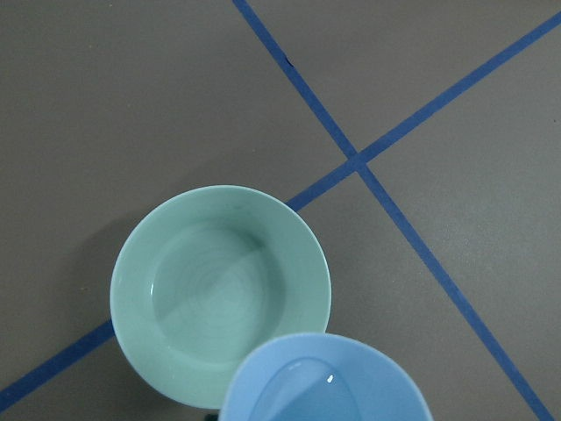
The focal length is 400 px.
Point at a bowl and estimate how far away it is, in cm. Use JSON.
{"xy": [221, 272], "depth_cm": 26.2}
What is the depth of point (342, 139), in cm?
30.8
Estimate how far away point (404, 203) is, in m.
0.31
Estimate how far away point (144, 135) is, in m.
0.28
